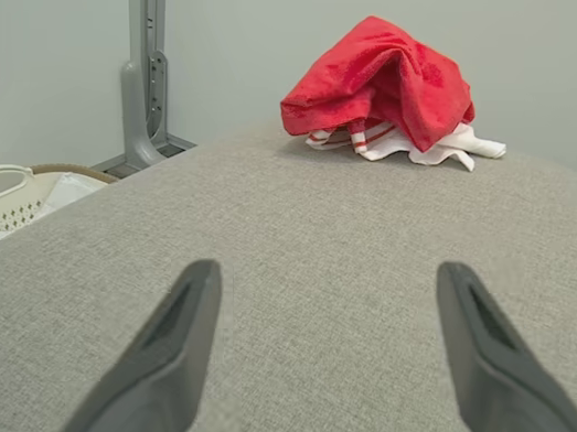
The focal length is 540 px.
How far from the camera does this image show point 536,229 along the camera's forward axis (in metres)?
0.367

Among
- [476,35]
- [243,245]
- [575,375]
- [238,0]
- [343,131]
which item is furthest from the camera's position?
[238,0]

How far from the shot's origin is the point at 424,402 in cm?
23.5

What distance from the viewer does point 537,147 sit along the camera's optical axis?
30.64 inches

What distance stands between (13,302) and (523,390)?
26.8 centimetres

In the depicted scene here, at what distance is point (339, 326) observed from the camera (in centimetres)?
26.9

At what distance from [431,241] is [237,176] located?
0.484 feet

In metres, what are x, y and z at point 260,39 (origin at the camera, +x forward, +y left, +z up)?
(0.944, 0.046, 0.304)

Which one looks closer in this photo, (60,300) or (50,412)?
(50,412)

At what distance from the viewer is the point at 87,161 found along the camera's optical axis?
92.6cm

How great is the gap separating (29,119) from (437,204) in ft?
2.122

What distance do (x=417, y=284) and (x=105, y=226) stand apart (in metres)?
0.190

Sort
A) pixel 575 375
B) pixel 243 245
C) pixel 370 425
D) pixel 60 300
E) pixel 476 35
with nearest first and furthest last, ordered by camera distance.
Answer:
pixel 370 425 < pixel 575 375 < pixel 60 300 < pixel 243 245 < pixel 476 35

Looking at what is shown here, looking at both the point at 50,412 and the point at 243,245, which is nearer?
the point at 50,412

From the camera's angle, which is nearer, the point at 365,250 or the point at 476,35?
the point at 365,250

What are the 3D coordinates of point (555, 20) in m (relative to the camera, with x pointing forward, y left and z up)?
(0.711, -0.357, 0.262)

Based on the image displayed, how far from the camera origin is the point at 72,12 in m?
0.795

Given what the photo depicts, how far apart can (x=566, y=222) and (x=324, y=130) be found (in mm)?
191

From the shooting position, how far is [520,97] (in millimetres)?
768

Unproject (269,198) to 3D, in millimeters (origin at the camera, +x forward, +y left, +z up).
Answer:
(367, 12, 11)

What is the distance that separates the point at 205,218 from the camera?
34.0 cm

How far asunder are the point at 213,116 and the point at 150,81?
5.38 inches

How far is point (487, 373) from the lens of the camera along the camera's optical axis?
7.5 cm
